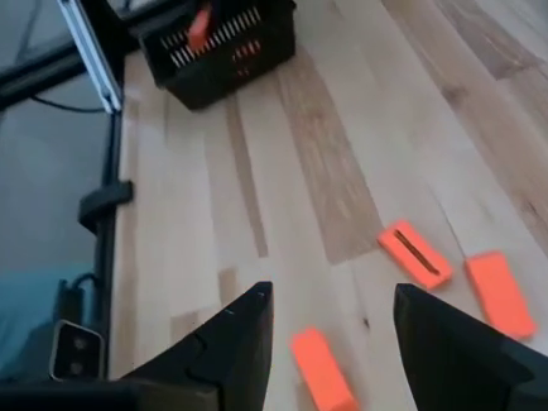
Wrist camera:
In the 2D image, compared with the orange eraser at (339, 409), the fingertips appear higher.
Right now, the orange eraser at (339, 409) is 157 millimeters from the gripper tips.
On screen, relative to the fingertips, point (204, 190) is higher.
